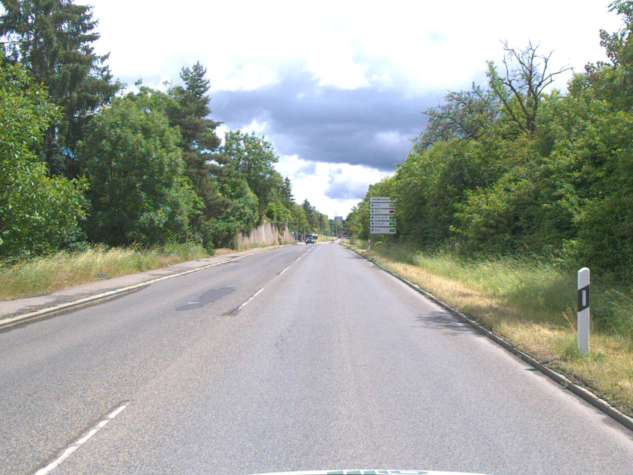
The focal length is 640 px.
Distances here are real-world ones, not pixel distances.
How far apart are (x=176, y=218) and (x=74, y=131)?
6412 millimetres

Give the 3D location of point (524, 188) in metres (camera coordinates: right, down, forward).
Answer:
(8.47, -1.89, 25.71)

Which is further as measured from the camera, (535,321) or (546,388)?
(535,321)

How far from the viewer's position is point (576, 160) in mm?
21000

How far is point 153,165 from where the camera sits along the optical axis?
3257cm

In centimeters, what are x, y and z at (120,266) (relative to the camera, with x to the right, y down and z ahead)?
(-779, 109, 2585)

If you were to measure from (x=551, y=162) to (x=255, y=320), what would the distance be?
14762 millimetres

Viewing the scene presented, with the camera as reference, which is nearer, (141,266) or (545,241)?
(545,241)

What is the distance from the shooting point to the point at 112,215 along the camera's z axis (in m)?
31.5

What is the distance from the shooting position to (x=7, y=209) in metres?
18.5

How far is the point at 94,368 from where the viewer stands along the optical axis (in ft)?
25.3

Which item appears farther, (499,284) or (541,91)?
(541,91)

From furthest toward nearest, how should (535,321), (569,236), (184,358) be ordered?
(569,236)
(535,321)
(184,358)

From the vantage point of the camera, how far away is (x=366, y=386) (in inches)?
263

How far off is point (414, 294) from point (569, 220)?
6328 mm

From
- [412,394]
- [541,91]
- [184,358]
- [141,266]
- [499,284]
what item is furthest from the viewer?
[541,91]

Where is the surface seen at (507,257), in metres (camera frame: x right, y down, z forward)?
(6.08, 0.60, 20.07)

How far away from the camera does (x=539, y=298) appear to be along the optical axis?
1353cm

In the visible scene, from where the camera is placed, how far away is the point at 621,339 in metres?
9.12

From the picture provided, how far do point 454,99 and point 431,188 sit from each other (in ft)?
40.7

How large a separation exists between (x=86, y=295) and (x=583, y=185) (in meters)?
14.8

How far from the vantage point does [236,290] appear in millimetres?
17969

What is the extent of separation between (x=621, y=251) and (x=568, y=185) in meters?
5.87
